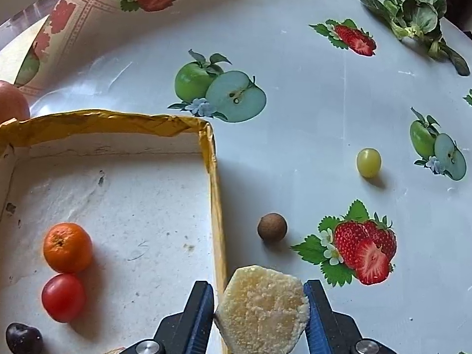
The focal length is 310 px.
from the camera's view, the pale yellow fruit slice is, relative to the dark cherry, on the right.
Carrying the green grape to the pale yellow fruit slice means a horizontal move to the left in the frame.
In this photo, the way the brown round fruit at x=272, y=226 must go, left or right, to reach the small red tomato at x=62, y=297 is left.
With the camera unmoved, the horizontal direction the orange mandarin must move in to be centred is right.
